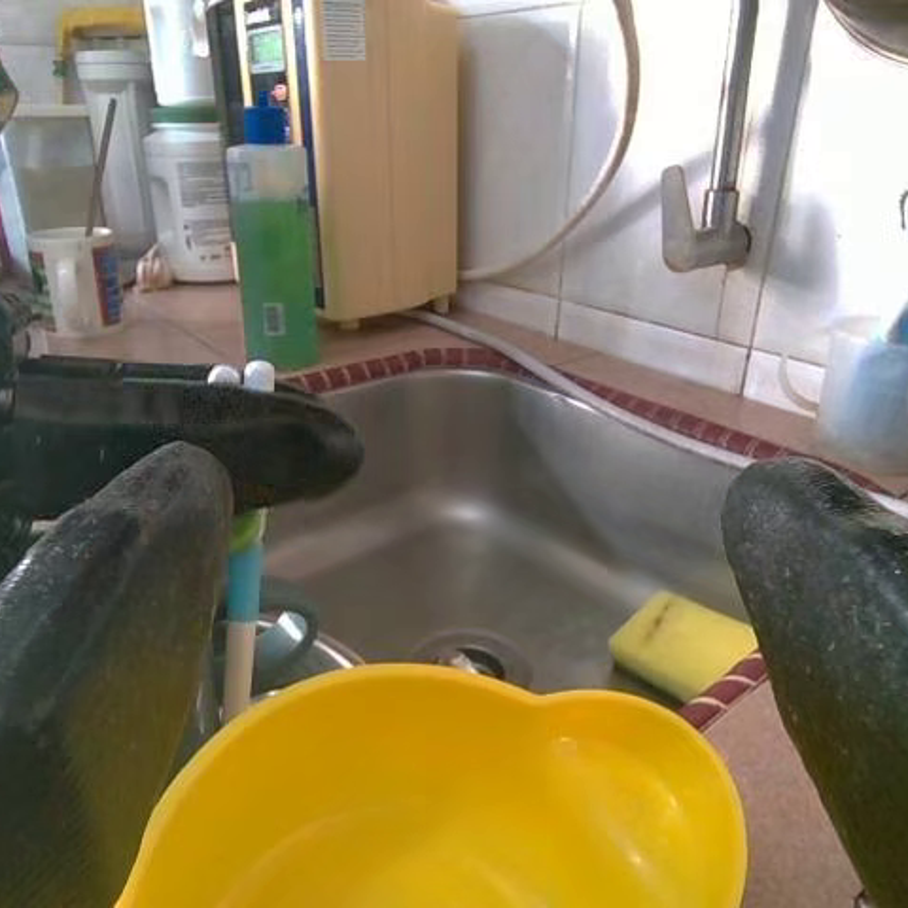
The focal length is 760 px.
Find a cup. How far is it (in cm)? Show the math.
Position in the image: (74, 265)
Endpoints: (36, 287), (118, 276)
Size in pixels = √((118 − 36)² + (287 − 276)²) = 83 px
Physical size ≈ 7.2 cm
Depth = focal length × physical size / size in pixels = 760 × 7.2 / 83 = 65.9 cm
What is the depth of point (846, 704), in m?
0.071
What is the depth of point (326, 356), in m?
0.641
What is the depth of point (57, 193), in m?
0.844
